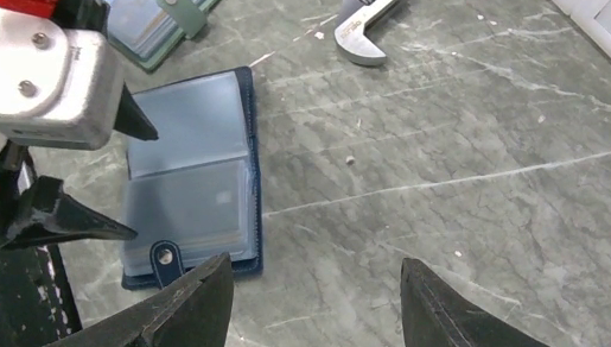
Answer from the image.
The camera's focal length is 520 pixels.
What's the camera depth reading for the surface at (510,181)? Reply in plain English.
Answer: 0.327 m, roughly.
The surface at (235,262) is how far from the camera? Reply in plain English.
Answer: It's about 0.347 m away.
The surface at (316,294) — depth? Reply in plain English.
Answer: Somewhere near 0.331 m.
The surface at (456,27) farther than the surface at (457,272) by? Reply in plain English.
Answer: About 0.069 m further away.
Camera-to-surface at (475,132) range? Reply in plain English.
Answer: It's 0.346 m away.
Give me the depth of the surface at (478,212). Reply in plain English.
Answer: Maybe 0.324 m.
